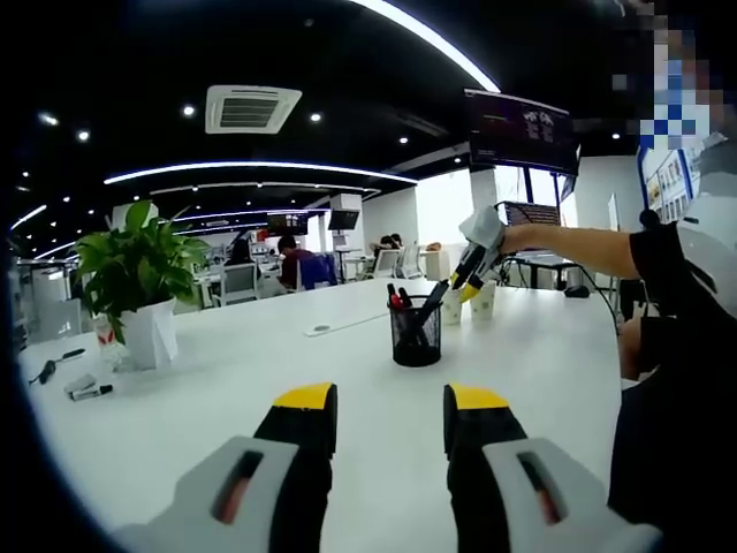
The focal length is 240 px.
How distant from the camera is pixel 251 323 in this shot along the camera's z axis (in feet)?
2.067

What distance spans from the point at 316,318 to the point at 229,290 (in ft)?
7.238

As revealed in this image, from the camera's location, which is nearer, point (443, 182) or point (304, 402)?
point (304, 402)

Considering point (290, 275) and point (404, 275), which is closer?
point (290, 275)

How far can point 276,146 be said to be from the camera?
3.297 meters

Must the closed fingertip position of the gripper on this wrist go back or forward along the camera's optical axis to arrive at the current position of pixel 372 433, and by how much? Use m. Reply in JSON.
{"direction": "forward", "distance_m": 0.096}

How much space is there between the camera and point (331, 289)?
1.119 meters

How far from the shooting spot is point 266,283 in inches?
112.98

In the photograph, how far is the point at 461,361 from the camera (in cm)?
36.5

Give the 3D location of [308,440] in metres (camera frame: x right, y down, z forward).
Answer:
(-0.026, 0.054, 0.065)

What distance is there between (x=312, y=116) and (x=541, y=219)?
312.5 centimetres

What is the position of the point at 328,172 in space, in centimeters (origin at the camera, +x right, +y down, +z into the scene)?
(-122.0, -234.8, 482.5)

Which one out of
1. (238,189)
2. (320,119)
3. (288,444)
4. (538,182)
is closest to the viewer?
(288,444)

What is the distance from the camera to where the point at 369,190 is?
5590 millimetres

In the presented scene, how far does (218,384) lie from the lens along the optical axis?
0.298 m

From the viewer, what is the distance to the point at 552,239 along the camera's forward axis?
398mm

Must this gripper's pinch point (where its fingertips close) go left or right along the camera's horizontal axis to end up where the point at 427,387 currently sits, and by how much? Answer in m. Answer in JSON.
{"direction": "right", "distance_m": 0.061}

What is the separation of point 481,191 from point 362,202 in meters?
2.923

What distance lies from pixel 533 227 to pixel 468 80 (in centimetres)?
279.9

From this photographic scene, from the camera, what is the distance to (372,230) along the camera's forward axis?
5846mm

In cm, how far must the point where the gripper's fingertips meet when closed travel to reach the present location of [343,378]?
24.6

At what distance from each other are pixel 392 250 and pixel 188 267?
293.5 cm

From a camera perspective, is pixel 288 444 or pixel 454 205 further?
pixel 454 205

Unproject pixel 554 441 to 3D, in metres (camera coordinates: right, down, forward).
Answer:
(0.168, 0.160, 0.155)

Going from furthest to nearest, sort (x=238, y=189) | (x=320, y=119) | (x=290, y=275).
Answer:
1. (x=238, y=189)
2. (x=320, y=119)
3. (x=290, y=275)

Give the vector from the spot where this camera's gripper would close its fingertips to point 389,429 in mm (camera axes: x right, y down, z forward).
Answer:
(8, 110, 102)

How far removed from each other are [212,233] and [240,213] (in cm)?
90.9
